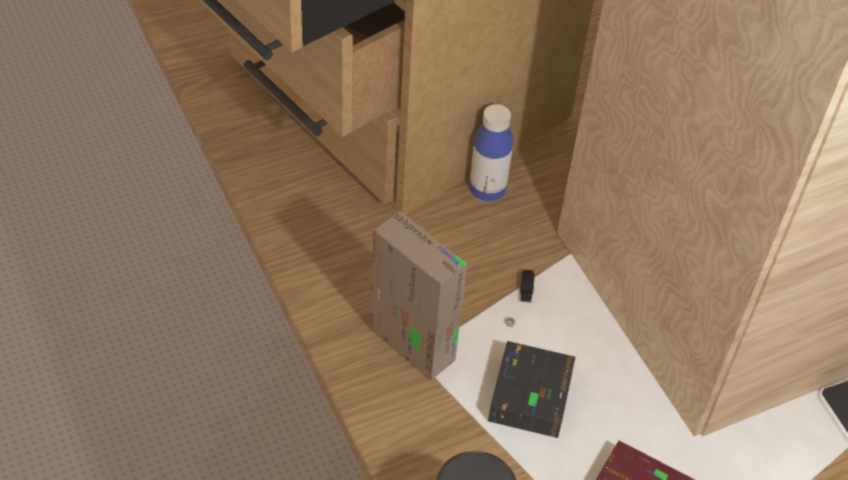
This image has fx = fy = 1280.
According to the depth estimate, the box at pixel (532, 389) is 1.30 metres from the camera.
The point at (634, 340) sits 1.37 metres from the camera.
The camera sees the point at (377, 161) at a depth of 1.44 metres.
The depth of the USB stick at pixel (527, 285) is 1.41 metres.
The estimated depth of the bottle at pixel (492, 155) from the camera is 1.44 metres.
